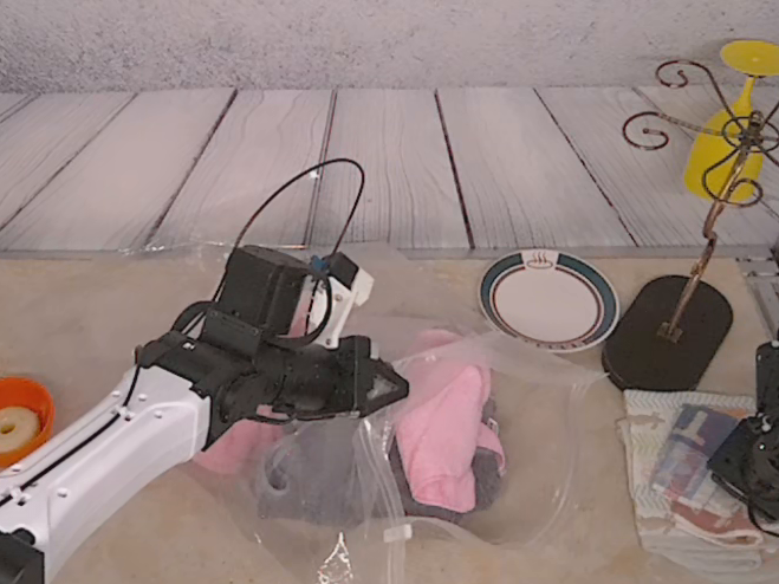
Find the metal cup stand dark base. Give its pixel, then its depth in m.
(685, 322), 1.111 m
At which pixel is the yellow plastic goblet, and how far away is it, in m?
(727, 157), 0.892 m
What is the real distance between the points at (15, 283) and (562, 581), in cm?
80.0
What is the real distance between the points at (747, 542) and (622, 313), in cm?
33.4
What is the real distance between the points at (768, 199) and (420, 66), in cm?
53.4
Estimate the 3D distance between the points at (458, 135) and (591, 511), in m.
0.487
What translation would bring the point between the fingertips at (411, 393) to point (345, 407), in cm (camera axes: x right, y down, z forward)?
-6.4, 0.5, -8.6
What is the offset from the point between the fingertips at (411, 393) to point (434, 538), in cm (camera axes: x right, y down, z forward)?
2.4, 14.1, 2.4
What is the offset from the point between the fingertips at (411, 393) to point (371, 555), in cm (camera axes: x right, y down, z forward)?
-3.8, 14.7, -1.4
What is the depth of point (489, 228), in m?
1.249
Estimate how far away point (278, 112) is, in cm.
111.2
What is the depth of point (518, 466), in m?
0.997
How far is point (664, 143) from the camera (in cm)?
89.2
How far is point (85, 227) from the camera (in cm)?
124.5
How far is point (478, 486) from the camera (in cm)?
94.1
